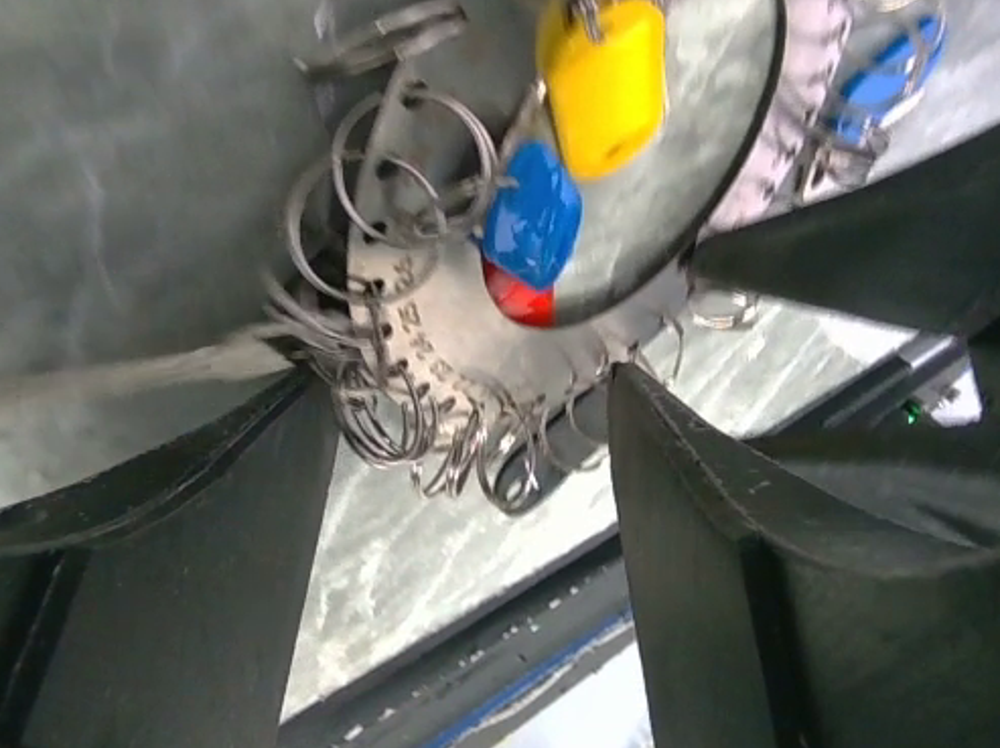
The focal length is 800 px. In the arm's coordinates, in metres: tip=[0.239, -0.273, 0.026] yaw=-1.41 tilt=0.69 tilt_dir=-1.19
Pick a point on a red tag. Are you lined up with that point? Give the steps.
Red tag: at (528, 305)
Where the gripper would land, going straight down: (445, 349)
Error right in the image ≈ 0.024 m
Error up in the image ≈ -0.005 m (as if seen from straight overhead; perspective puts the point's pixel above the landing spot)
Image right, in the arm's axes = (cos(yaw), sin(yaw)) = (cos(-1.41), sin(-1.41)) = (0.160, -0.987)
Image up, in the arm's axes = (-sin(yaw), cos(yaw)) = (0.987, 0.160)
Move = error right · image right + error up · image up = 0.024 · (0.160, -0.987) + (-0.005) · (0.987, 0.160) = (-0.001, -0.024) m
Goal = tip + move = (0.239, -0.273) + (-0.001, -0.024) = (0.238, -0.297) m
Length of the move = √((-0.001)² + (-0.024)²) = 0.024 m
Lined up (within 0.02 m)? 0.024 ≥ 0.02, so no
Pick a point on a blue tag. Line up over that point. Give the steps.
Blue tag: at (536, 211)
Where the gripper would land, going straight down: (445, 349)
Error right in the image ≈ 0.017 m
Error up in the image ≈ 0.029 m
Image right, in the arm's axes = (cos(yaw), sin(yaw)) = (cos(-1.41), sin(-1.41)) = (0.160, -0.987)
Image up, in the arm's axes = (-sin(yaw), cos(yaw)) = (0.987, 0.160)
Move = error right · image right + error up · image up = 0.017 · (0.160, -0.987) + 0.029 · (0.987, 0.160) = (0.031, -0.012) m
Goal = tip + move = (0.239, -0.273) + (0.031, -0.012) = (0.270, -0.285) m
Length of the move = √(0.031² + (-0.012)²) = 0.033 m
Already lined up (within 0.02 m)? 0.033 ≥ 0.02, so no
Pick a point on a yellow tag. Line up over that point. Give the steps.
Yellow tag: at (609, 82)
Where the gripper would land, going straight down: (445, 349)
Error right in the image ≈ 0.030 m
Error up in the image ≈ 0.050 m
Image right, in the arm's axes = (cos(yaw), sin(yaw)) = (cos(-1.41), sin(-1.41)) = (0.160, -0.987)
Image up, in the arm's axes = (-sin(yaw), cos(yaw)) = (0.987, 0.160)
Move = error right · image right + error up · image up = 0.030 · (0.160, -0.987) + 0.050 · (0.987, 0.160) = (0.054, -0.022) m
Goal = tip + move = (0.239, -0.273) + (0.054, -0.022) = (0.293, -0.295) m
Length of the move = √(0.054² + (-0.022)²) = 0.058 m
Already lined up (within 0.02 m)? 0.058 ≥ 0.02, so no
